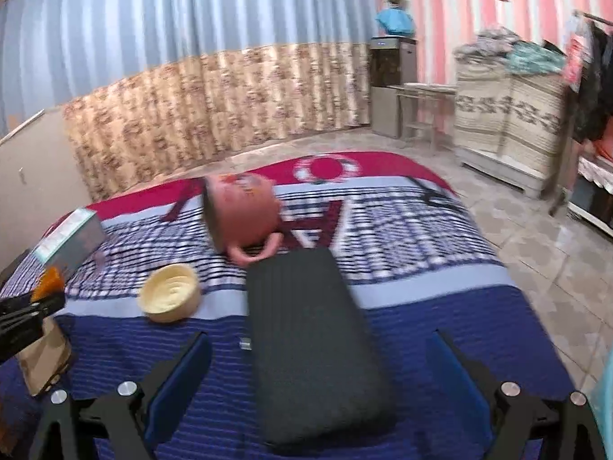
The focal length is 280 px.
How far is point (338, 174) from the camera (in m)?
0.356
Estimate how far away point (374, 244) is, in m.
0.258
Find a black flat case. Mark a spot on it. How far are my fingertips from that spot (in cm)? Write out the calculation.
Where the fingertips would meet: at (319, 327), depth ≈ 12.9 cm
Black flat case: at (312, 343), depth ≈ 16.6 cm
Ahead = object depth − fingertip depth = 16.6 − 12.9 = 3.7 cm
Right of the fingertips ≈ -0.4 cm
Down from the fingertips ≈ 2.1 cm
Total distance = √(ahead² + right² + down²) = √(3.7² + (-0.4)² + 2.1²) = 4.3 cm
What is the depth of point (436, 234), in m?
0.252
